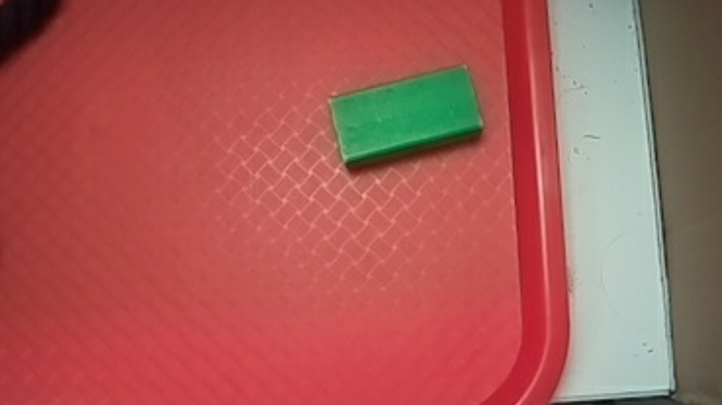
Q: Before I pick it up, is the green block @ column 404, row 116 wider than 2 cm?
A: Yep
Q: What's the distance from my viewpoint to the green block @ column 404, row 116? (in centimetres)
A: It's 27.9 cm away.
